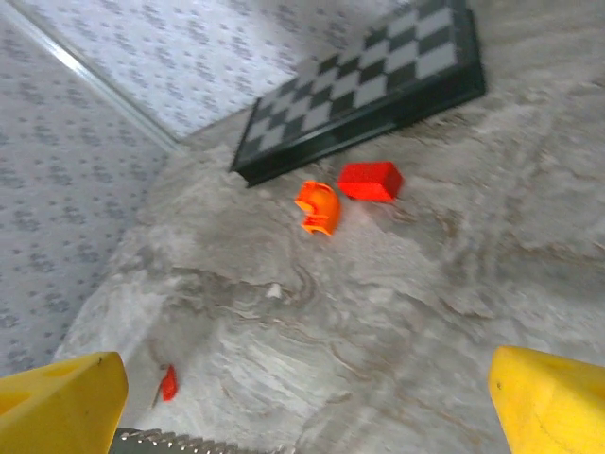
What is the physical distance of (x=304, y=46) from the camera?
2.140 ft

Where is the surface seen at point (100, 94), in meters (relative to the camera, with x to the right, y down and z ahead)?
(-0.480, -0.315, 0.865)

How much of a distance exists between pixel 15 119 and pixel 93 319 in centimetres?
43.5

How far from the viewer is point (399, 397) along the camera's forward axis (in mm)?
269

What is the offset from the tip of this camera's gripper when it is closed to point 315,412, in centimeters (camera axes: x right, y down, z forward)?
(0.8, 11.7, 20.9)

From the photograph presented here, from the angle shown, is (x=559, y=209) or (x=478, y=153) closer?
(x=559, y=209)

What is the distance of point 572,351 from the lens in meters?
0.222

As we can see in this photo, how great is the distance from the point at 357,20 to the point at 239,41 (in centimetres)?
22.5

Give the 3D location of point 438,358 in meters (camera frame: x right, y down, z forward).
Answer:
(0.098, 0.096, 0.267)

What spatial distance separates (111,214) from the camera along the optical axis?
853 mm

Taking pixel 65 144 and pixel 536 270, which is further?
pixel 65 144

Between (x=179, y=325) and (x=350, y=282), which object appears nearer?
(x=350, y=282)

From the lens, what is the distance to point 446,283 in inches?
11.62

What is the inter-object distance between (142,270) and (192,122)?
425 millimetres

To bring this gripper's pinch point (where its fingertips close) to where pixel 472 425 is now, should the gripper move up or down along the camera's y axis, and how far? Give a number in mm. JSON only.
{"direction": "down", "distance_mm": 90}

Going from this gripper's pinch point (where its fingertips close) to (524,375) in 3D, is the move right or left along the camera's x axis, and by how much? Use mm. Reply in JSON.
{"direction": "right", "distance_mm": 48}

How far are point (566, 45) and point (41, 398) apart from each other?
0.464 m

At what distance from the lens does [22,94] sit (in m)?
0.747

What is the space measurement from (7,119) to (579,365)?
94.3 cm

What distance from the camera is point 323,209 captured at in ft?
1.380

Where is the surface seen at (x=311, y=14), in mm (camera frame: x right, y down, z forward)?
(13, -348, 600)

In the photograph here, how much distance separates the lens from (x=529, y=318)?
0.245 meters

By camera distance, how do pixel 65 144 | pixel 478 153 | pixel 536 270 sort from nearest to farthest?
1. pixel 536 270
2. pixel 478 153
3. pixel 65 144

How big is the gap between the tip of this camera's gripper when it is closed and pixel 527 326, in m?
0.213

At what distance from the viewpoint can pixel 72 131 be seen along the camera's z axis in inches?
31.87

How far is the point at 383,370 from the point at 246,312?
18.7 centimetres

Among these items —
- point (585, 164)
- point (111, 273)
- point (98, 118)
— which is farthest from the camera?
point (98, 118)
